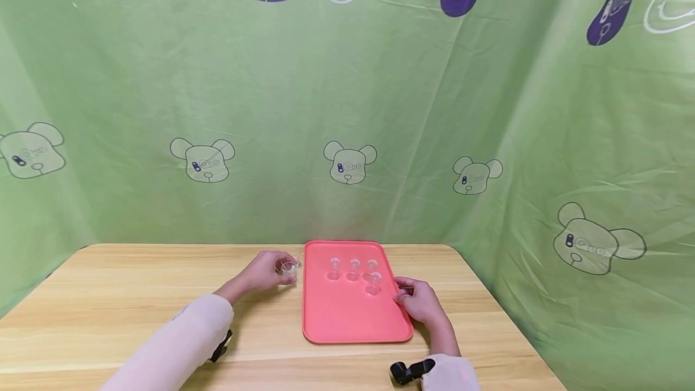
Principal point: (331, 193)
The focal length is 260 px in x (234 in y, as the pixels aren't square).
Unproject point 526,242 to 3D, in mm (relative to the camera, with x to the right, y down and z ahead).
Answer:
(408, 113, 549)

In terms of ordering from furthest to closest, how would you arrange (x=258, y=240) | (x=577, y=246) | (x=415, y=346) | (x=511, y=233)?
(x=258, y=240)
(x=511, y=233)
(x=415, y=346)
(x=577, y=246)

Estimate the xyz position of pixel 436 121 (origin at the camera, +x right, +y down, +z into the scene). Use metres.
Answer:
(0.230, -0.176, 0.576)

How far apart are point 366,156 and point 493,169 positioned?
32.3 centimetres

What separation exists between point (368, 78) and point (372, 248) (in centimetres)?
47.5

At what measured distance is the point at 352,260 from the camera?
62.5 cm

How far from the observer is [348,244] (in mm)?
741

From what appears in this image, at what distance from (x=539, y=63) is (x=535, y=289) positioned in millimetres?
507

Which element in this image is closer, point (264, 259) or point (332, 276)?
point (264, 259)

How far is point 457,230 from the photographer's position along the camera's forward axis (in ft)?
2.548

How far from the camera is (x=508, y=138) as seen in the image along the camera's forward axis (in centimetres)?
61.1

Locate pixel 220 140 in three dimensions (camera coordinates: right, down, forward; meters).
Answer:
(-0.230, -0.124, 0.547)

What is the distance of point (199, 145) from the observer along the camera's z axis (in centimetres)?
54.0

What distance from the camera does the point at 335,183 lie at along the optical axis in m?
0.640

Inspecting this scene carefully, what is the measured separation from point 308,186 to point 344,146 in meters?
0.140

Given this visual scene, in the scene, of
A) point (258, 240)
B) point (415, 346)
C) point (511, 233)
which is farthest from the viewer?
point (258, 240)

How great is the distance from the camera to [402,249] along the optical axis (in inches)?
29.76

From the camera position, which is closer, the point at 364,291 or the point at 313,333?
the point at 313,333

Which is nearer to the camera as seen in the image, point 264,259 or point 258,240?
point 264,259

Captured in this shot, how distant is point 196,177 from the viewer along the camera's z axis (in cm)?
58.2

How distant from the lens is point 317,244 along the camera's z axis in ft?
2.409

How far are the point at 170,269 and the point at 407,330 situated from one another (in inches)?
21.22

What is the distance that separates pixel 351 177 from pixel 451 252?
0.407m
